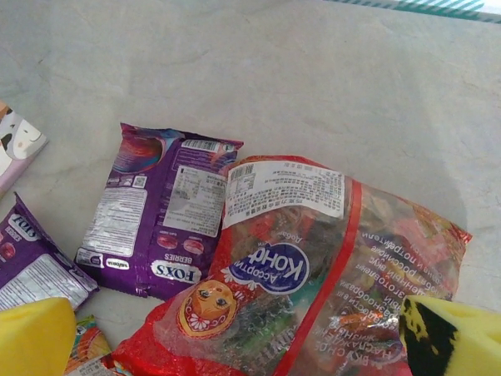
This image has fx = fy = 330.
Q1. On the horizontal interval spanning the centers of the purple snack pack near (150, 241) and the red snack packet near (320, 255), which end, left or right, is the purple snack pack at?
A1. Left

Q2. A person facing toward the camera: which side of the red snack packet near (320, 255) is the purple snack pack on for them, left or right?
A2. Right

